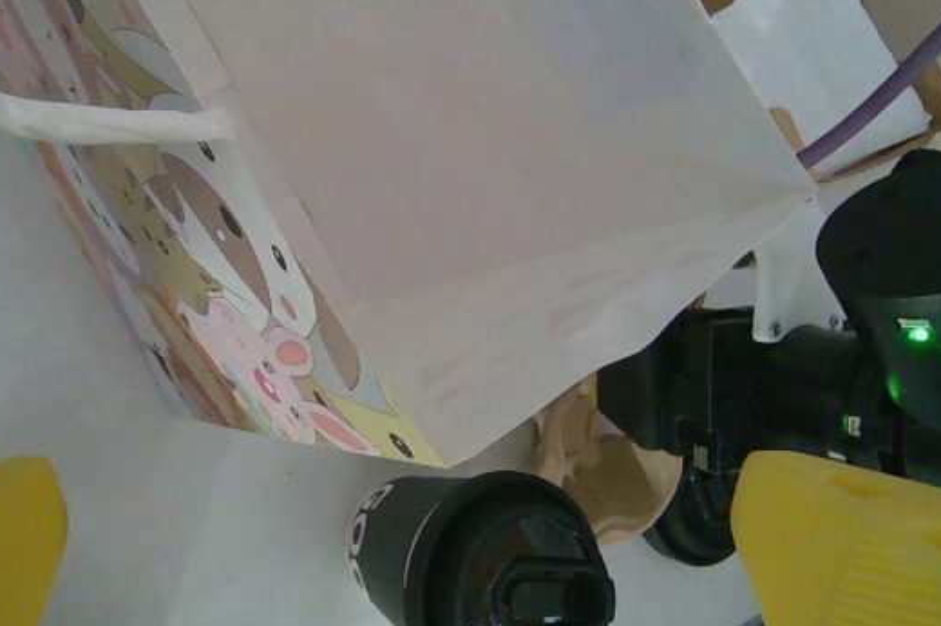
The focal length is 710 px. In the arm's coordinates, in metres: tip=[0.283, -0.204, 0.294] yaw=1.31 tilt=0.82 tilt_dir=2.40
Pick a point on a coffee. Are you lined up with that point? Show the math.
Coffee: at (485, 572)
Where the gripper would land, going straight down: (143, 435)
Error right in the picture ≈ 0.111 m
Error up in the picture ≈ -0.049 m
Picture right, in the arm's axes = (cos(yaw), sin(yaw)) = (cos(1.31), sin(1.31)) = (0.258, 0.966)
Picture up, in the arm's axes = (-sin(yaw), cos(yaw)) = (-0.966, 0.258)
Move = error right × picture right + error up × picture up = 0.111 × (0.258, 0.966) + (-0.049) × (-0.966, 0.258) = (0.076, 0.095) m
Target = tip + move = (0.283, -0.204) + (0.076, 0.095) = (0.359, -0.109) m
Length of the move = √(0.076² + 0.095²) = 0.122 m
Lined up (within 0.02 m)? 0.122 ≥ 0.02, so no
